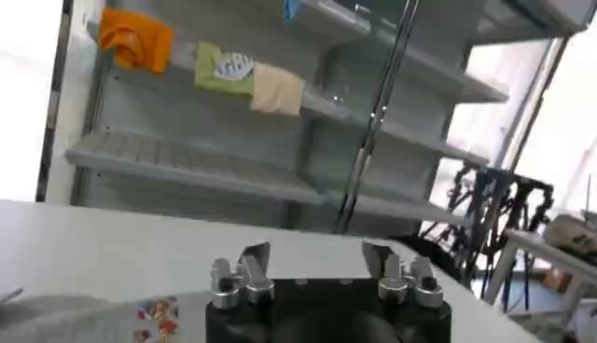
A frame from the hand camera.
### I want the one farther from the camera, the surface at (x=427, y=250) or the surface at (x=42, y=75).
The surface at (x=427, y=250).

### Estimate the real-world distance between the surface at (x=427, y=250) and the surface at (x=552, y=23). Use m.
1.23 m.

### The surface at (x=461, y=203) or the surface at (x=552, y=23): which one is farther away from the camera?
The surface at (x=461, y=203).

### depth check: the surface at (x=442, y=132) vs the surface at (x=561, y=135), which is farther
The surface at (x=561, y=135).

